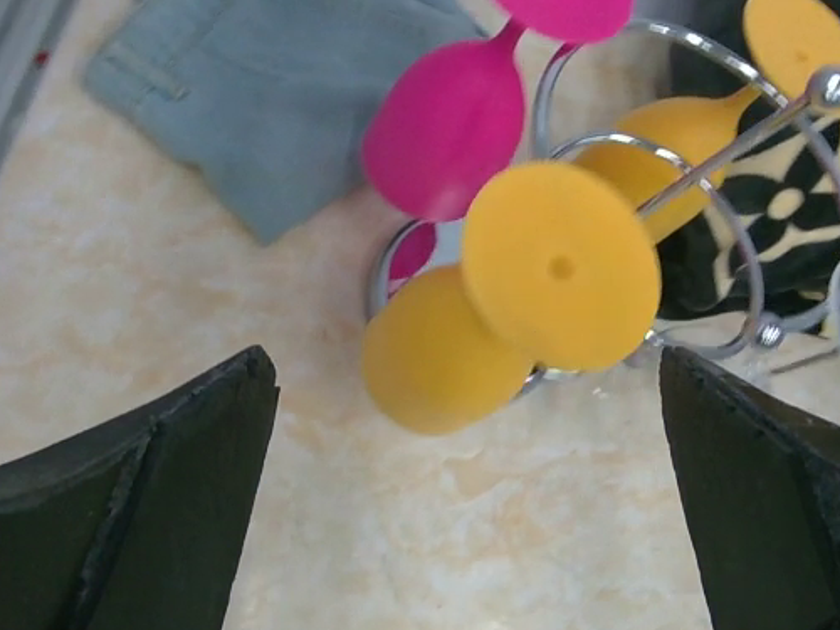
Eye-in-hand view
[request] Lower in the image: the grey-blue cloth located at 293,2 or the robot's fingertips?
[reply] the robot's fingertips
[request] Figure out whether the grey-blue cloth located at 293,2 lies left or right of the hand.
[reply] left
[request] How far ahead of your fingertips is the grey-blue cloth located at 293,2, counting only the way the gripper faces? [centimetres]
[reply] roughly 36.6 cm
